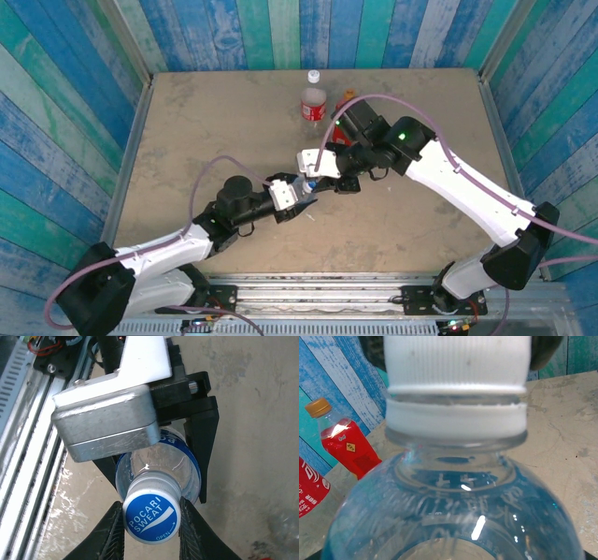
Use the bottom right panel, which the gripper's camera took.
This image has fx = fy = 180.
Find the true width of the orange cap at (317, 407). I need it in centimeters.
Approximately 3 cm.

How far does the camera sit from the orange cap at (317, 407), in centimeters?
Close to 25 cm.

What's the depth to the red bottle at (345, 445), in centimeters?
It's roughly 28 cm from the lens.

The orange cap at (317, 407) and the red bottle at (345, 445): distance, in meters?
Around 0.06 m.

